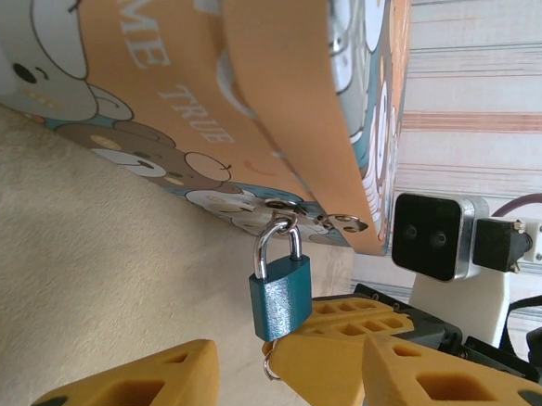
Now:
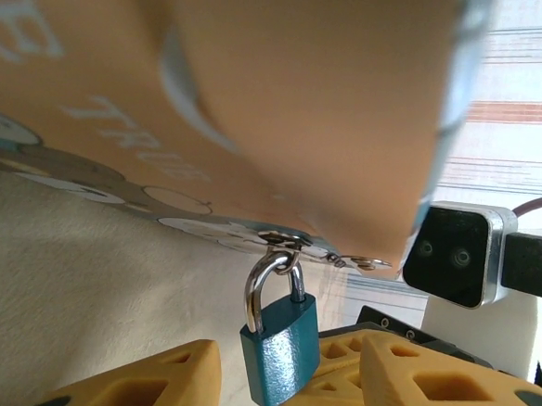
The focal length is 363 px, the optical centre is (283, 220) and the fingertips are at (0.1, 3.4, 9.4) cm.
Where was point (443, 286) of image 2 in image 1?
[423, 264]
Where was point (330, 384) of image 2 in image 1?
[320, 330]
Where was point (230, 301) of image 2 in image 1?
[239, 280]
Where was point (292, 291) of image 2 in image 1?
[292, 252]
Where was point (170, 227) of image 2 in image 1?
[193, 204]
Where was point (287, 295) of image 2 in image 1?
[287, 256]
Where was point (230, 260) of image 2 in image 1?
[240, 243]
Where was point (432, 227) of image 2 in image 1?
[417, 213]
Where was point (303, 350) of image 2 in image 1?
[297, 298]
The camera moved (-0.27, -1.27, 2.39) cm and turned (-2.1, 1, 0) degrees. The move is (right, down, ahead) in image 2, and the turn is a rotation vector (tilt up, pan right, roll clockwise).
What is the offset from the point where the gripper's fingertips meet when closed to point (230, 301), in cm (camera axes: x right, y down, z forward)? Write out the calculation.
Match in image 1: (239, 280)
Lens distortion: small
Corrected for the turn = (239, 280) rotated by (2.1, -1, 0) degrees = (233, 267)
Disparity in y = 267 - 301 = -34 px
Pixels from centre = 267 - 220 = 47 px
Depth = (focal length * move down - pixels from centre * move ahead) / disparity = (363 * (-1.27) - 47 * 2.39) / (-34) = (-461.01 - 112.33) / (-34) = -573.34 / (-34) = 16.9 cm
Right of the camera = (x - centre x) * depth / focal length = (230 - 283) * 16.9 / 363 = -2.5 cm
Down from the camera = (y - centre y) * depth / focal length = (301 - 220) * 16.9 / 363 = 3.8 cm
Offset = (right, down, depth) - fingertips = (-2.5, 3.8, 16.9) - (0.1, 3.4, 9.4) = (-2.6, 0.4, 7.5) cm
If I closed now, would that point be between the fingertips? no
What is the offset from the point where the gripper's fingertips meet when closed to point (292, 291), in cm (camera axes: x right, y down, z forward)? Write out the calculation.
Match in image 1: (292, 252)
Lens distortion: small
Corrected for the turn = (292, 252) rotated by (2.1, -1, 0) degrees = (286, 239)
Disparity in y = 239 - 291 = -52 px
Pixels from centre = 239 - 220 = 19 px
Depth = (focal length * move down - pixels from centre * move ahead) / disparity = (363 * (-1.27) - 19 * 2.39) / (-52) = (-461.01 - 45.41) / (-52) = -506.42 / (-52) = 9.7 cm
Right of the camera = (x - centre x) * depth / focal length = (292 - 283) * 9.7 / 363 = 0.2 cm
Down from the camera = (y - centre y) * depth / focal length = (291 - 220) * 9.7 / 363 = 1.9 cm
Offset = (right, down, depth) - fingertips = (0.2, 1.9, 9.7) - (0.1, 3.4, 9.4) = (0.1, -1.5, 0.3) cm
If I closed now, would that point be between the fingertips? maybe
